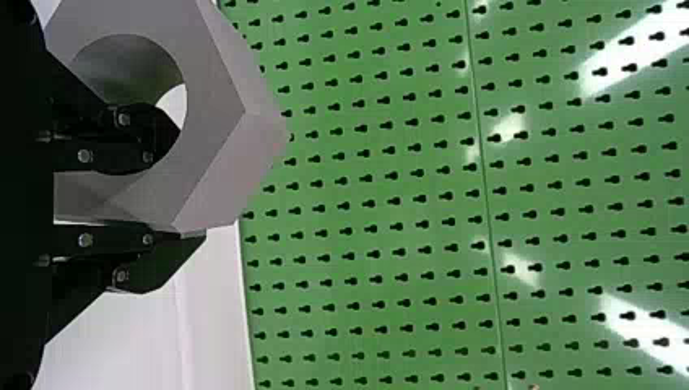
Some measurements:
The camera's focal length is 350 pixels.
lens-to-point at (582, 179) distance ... 633 millimetres
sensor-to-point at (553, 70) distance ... 645 millimetres
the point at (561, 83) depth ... 642 millimetres
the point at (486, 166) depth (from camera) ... 657 millimetres
